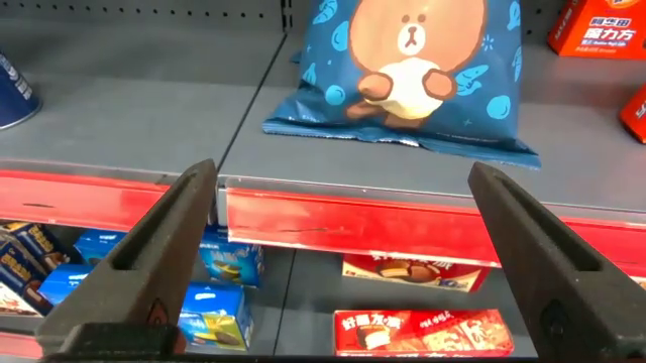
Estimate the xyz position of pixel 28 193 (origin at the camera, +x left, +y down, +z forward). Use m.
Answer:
(0.226, 0.010, 0.253)

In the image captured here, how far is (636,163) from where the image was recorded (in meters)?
0.253

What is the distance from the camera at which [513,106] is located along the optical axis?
0.767ft

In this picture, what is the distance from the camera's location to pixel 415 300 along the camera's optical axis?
2.001ft

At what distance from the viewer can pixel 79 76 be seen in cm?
36.0

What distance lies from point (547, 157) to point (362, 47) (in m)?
0.169

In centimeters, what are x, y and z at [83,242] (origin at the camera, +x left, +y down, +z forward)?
(40.1, 10.5, 55.1)

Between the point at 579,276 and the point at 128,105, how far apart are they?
0.354m

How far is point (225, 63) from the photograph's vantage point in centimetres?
37.9

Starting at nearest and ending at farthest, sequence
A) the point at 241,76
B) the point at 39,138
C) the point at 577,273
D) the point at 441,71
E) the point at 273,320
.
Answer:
the point at 577,273, the point at 441,71, the point at 39,138, the point at 241,76, the point at 273,320

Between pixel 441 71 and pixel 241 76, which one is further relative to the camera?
pixel 241 76

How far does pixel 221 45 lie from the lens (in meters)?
0.419

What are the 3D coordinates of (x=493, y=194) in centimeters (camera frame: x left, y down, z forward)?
(-5.7, 0.5, 10.8)

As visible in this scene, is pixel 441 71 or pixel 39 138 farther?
pixel 39 138

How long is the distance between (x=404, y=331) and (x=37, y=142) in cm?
47.4

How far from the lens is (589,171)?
24.6 centimetres

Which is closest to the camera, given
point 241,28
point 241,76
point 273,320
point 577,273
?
point 577,273

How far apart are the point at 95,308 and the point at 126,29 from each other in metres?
0.531

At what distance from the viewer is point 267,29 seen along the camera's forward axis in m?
0.457

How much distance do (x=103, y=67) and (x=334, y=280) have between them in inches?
19.72

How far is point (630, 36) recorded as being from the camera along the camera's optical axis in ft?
1.254

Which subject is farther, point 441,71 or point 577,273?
point 441,71

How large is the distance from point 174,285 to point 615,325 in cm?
9.7
